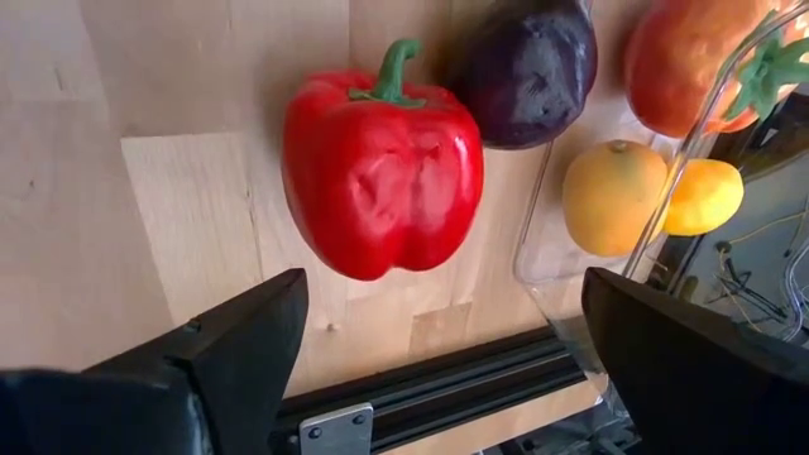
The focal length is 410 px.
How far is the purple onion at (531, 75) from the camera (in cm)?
17.4
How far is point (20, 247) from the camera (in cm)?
16.5
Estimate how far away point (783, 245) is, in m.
0.331
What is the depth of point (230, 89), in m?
0.166
